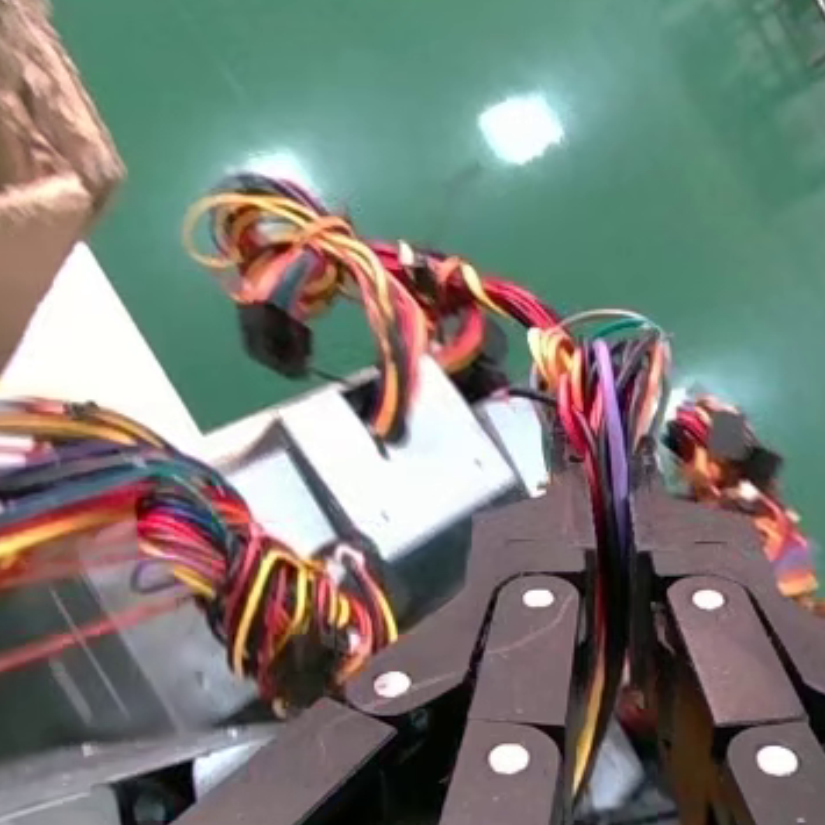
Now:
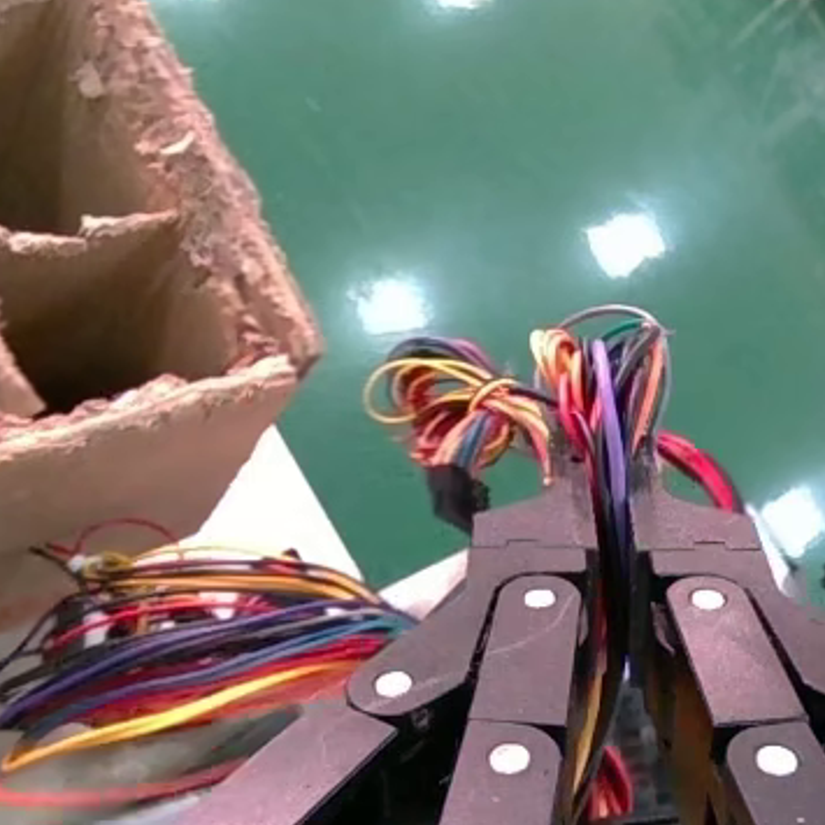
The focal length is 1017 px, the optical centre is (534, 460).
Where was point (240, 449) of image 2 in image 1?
[31, 281]
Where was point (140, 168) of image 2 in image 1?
out of view
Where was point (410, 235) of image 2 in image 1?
[287, 106]
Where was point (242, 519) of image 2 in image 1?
[69, 376]
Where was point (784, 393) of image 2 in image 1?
[670, 283]
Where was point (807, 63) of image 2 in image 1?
out of view
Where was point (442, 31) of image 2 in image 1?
out of view
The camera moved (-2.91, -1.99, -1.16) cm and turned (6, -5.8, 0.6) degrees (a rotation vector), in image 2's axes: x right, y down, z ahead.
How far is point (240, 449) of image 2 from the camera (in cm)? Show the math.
Match in image 1: (31, 281)
Lens distortion: small
Without the rotation = (31, 281) rotated by (-6, 5.8, -0.6) degrees = (157, 399)
Shift in x = 157 - 240 = -83 px
Pixels from centre = 157 - 534 = -377 px
Depth = (focal length × move right - pixels from centre × move ahead) / shift = (1017 × (-2.91) - (-377) × (-1.16)) / (-83) = (-2959.47 - 437.32) / (-83) = -3396.79 / (-83) = 40.9 cm
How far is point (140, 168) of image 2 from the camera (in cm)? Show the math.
Match in image 1: out of view, so can't triangulate
Depth by eye ≈ 41.2 cm
